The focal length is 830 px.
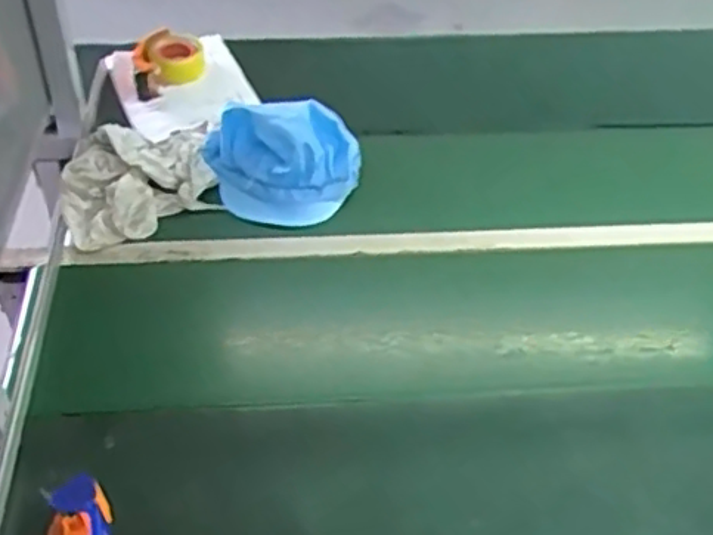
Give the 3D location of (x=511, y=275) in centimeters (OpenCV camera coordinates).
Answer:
(23.3, 1.2, 125.9)

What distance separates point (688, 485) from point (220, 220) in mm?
710

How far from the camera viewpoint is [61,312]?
1.236m

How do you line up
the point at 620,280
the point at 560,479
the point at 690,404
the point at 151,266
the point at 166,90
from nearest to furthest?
the point at 560,479 < the point at 690,404 < the point at 151,266 < the point at 620,280 < the point at 166,90

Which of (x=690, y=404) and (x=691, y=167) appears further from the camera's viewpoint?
(x=691, y=167)

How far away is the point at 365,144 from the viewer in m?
1.401

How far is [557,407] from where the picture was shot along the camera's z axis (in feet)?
3.201

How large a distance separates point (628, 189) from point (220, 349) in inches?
33.15

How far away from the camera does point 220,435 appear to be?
0.945 metres

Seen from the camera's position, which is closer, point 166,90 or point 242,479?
point 242,479

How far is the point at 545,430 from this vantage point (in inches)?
37.44

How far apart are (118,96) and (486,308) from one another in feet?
2.796

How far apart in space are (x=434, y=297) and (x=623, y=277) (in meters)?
0.302

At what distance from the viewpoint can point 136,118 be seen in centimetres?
155.7

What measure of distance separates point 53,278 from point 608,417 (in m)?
0.778

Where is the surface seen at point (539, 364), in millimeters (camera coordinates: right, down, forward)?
(222, 117, 1013)

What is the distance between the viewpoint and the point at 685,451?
3.149 feet

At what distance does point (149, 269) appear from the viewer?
1183mm

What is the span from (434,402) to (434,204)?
66.2cm

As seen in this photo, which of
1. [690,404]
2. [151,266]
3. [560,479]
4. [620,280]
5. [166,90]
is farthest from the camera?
[166,90]

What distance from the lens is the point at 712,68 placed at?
192.0 cm

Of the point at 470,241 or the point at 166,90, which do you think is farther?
the point at 166,90

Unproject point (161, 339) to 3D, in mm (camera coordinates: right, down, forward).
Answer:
(-306, 113, 1300)
